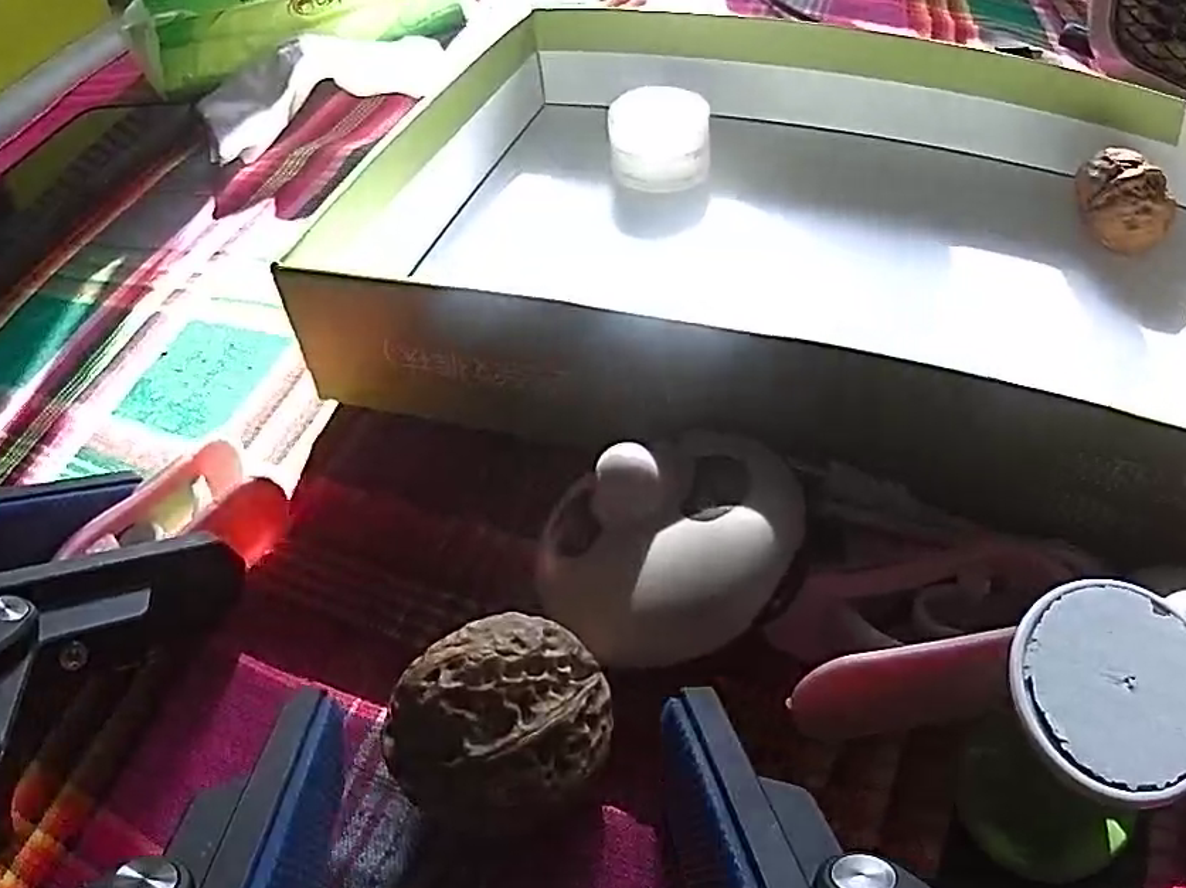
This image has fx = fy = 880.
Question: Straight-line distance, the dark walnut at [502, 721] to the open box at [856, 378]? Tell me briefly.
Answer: Roughly 0.074 m.

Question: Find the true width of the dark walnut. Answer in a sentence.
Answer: I'd estimate 0.032 m.

